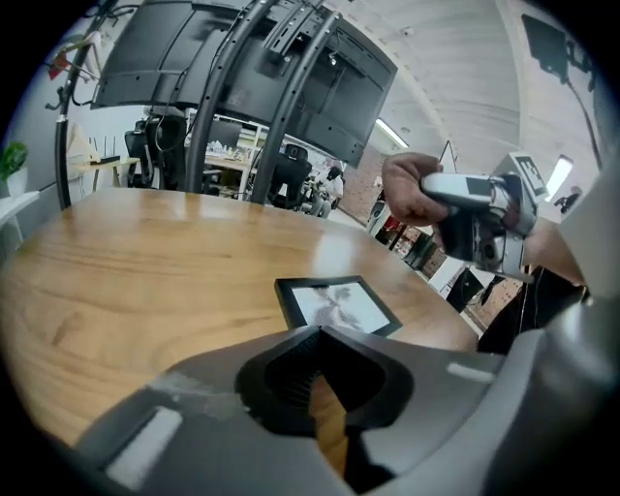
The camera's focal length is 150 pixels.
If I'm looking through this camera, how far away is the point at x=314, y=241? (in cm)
roughly 34.1 centimetres
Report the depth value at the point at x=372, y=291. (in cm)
roughly 23.1 centimetres
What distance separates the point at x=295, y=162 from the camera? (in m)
roughly 1.690 metres
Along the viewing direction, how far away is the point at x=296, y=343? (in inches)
roughly 3.2 inches
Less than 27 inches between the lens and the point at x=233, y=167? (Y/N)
N
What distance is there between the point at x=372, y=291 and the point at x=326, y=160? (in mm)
roughly 3767 millimetres
